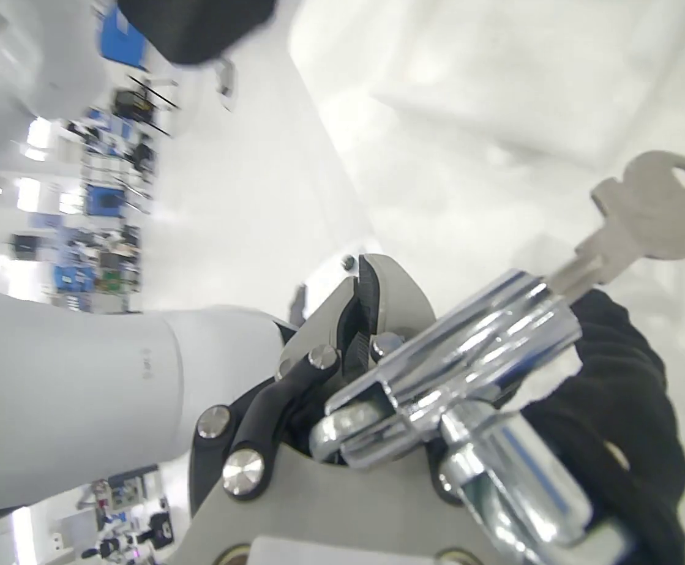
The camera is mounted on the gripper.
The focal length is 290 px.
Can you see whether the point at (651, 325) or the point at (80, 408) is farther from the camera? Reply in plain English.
Between the point at (651, 325) and the point at (80, 408), the greater distance from the camera belongs to the point at (80, 408).
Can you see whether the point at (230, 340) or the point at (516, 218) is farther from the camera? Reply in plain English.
Between the point at (230, 340) and the point at (516, 218), the greater distance from the camera belongs to the point at (230, 340).
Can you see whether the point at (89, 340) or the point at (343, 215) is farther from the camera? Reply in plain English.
Between the point at (89, 340) and the point at (343, 215), the greater distance from the camera belongs to the point at (343, 215).
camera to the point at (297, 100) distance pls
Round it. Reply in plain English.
The distance from the camera to the point at (297, 100) is 175 cm.
